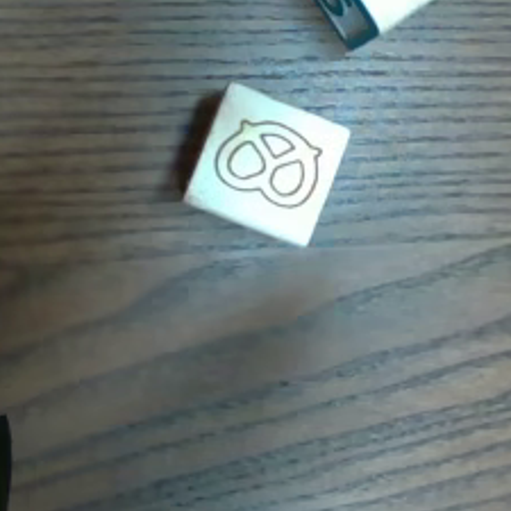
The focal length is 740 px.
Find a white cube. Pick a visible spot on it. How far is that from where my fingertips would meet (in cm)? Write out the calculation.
Where the fingertips would meet: at (255, 441), depth ≈ 9.5 cm
White cube: at (273, 148), depth ≈ 16.4 cm
Ahead = object depth - fingertip depth = 16.4 - 9.5 = 6.9 cm
Right of the fingertips ≈ 0.3 cm
Down from the fingertips ≈ -4.1 cm
Straight-line distance = √(ahead² + right² + down²) = √(6.9² + 0.3² + (-4.1)²) = 8.0 cm
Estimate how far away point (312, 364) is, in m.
0.20
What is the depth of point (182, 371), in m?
0.19
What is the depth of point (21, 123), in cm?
18.8
